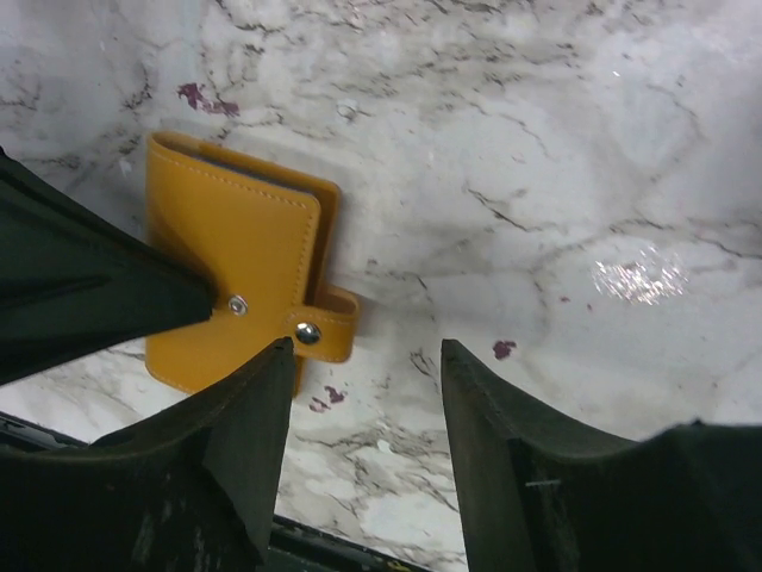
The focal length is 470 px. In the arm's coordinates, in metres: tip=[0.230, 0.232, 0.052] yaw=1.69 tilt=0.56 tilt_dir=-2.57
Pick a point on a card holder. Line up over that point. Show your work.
Card holder: pixel (247, 221)
Where the gripper would land: (397, 302)
Gap right in the image ≈ -0.048 m
Gap up in the image ≈ 0.036 m
Image right, in the arm's axes = (cos(yaw), sin(yaw)) = (cos(1.69), sin(1.69)) = (-0.119, 0.993)
Image up, in the arm's axes = (-sin(yaw), cos(yaw)) = (-0.993, -0.119)
Move = gap right × image right + gap up × image up = -0.048 × (-0.119, 0.993) + 0.036 × (-0.993, -0.119) = (-0.030, -0.052) m
Target = tip + move = (0.230, 0.232) + (-0.030, -0.052) = (0.200, 0.180) m
Distance to move = √((-0.030)² + (-0.052)²) = 0.060 m
Lined up before moving (within 0.02 m)? 0.060 ≥ 0.02, so no
